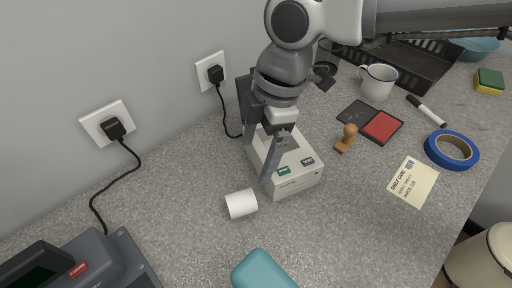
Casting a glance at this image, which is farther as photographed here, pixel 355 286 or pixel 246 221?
pixel 246 221

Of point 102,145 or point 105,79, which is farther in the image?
point 102,145

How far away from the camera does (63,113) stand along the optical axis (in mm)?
444

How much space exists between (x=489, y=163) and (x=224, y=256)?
2.173 feet

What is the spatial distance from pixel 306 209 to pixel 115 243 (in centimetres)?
38.6

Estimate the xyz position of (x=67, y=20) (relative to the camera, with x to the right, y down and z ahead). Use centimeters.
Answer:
(-28.0, -18.3, 37.4)

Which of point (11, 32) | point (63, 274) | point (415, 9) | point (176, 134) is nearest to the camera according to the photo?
point (415, 9)

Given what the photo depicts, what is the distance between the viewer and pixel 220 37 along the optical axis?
0.591 m

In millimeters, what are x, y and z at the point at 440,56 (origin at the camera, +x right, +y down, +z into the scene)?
(644, -306, 879)

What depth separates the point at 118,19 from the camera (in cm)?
42.0

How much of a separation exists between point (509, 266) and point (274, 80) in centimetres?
128.8

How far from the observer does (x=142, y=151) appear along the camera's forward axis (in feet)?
2.046

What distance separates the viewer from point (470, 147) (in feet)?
2.004

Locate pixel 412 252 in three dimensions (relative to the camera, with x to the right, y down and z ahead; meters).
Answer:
(0.300, 0.208, 0.483)

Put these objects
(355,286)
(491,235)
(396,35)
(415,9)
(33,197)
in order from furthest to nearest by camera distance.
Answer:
(491,235) → (33,197) → (355,286) → (396,35) → (415,9)

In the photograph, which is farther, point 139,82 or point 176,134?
point 176,134

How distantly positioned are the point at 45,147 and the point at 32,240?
0.648ft

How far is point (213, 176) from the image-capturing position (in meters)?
0.588

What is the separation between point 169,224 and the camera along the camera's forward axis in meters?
0.517

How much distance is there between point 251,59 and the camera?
28.07 inches

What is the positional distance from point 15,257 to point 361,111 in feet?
2.501

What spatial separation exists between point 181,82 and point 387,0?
1.540 feet

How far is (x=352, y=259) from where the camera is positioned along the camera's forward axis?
18.69 inches
